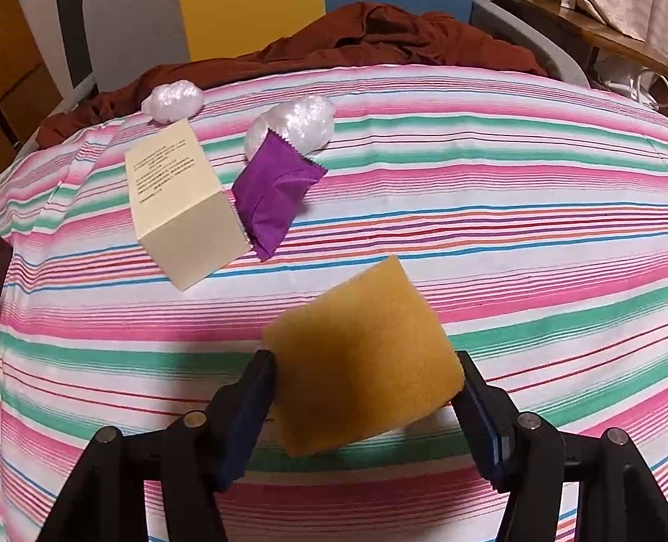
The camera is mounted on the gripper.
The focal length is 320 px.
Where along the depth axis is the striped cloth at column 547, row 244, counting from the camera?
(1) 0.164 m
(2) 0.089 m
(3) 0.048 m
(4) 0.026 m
1
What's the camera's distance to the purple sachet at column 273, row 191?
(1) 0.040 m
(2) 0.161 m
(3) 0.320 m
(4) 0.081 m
2
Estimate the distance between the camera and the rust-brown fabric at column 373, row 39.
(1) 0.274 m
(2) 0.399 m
2
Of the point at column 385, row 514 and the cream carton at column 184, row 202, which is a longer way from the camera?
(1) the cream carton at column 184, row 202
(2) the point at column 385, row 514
1
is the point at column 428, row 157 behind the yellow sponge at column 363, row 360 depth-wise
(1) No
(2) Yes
2
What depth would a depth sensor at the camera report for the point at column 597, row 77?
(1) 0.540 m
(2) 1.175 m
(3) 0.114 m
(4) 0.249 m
1
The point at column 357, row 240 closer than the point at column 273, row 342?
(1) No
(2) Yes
1
